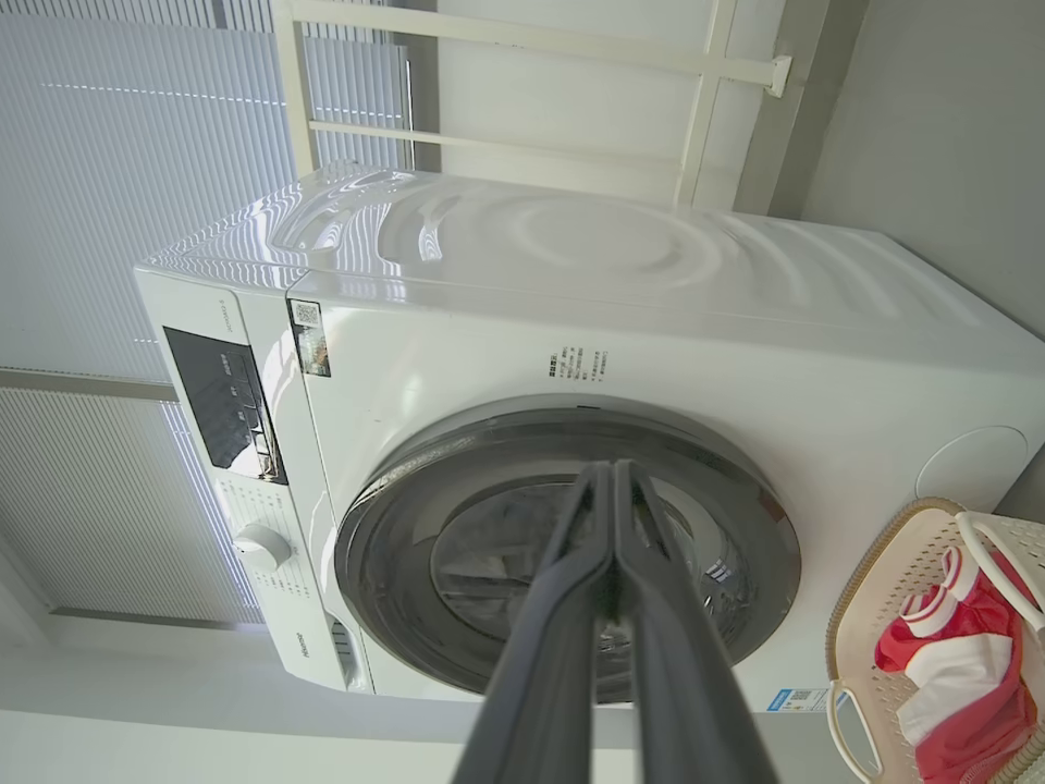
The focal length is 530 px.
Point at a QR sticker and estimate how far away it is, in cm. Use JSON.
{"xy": [311, 338], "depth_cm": 44.0}
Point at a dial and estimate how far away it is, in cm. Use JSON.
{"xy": [260, 547], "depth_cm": 57.1}
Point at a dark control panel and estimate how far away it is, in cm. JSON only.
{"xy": [226, 402], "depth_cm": 48.3}
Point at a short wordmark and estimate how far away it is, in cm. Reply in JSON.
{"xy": [307, 635], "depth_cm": 67.5}
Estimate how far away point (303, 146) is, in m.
1.008
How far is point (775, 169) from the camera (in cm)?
112.4
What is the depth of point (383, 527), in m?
0.505
